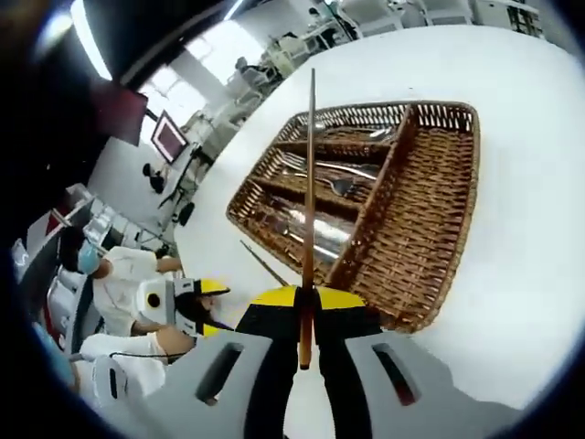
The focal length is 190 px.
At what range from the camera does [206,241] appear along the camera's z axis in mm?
514

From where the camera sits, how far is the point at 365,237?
0.191 meters

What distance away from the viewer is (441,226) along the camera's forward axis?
0.157 metres

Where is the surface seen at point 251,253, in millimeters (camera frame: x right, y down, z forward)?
(-95, 88, 340)

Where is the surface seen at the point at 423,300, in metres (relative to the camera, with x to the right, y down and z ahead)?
(0.106, 0.083, 0.132)

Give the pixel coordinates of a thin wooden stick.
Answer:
(310,165)

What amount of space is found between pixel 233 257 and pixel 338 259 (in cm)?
27.3

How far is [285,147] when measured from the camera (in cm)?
39.3

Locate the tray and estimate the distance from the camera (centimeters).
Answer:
[430,219], 16.8 centimeters

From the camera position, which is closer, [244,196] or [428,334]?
[428,334]

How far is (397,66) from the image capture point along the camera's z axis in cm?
42.6

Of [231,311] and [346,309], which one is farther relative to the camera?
[231,311]

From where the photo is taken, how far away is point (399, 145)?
211mm

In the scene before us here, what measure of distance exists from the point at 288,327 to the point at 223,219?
0.494m

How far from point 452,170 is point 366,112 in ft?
0.588

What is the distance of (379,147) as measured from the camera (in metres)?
0.228

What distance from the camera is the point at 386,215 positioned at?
0.206 m

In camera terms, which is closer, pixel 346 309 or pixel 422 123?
pixel 346 309

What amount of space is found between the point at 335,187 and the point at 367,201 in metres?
0.102
